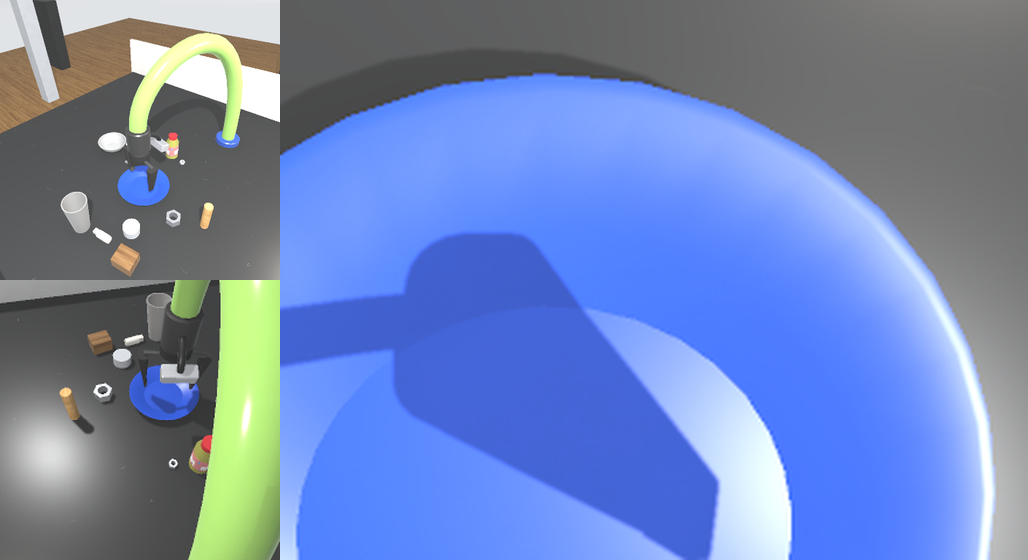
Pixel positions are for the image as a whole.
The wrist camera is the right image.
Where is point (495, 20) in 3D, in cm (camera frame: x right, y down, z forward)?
(-2.6, -4.5, 13.0)

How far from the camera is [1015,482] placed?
0.159 m

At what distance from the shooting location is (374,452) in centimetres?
12.8

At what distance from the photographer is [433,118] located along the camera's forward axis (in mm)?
111

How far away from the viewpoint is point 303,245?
4.43 inches

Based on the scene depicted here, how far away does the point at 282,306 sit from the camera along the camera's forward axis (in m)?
0.115

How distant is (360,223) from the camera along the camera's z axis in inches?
4.52

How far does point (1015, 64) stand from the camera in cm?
15.0

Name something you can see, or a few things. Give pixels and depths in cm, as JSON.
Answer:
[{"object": "plate", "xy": [537, 493], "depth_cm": 13.4}]

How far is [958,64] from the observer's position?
0.484 ft
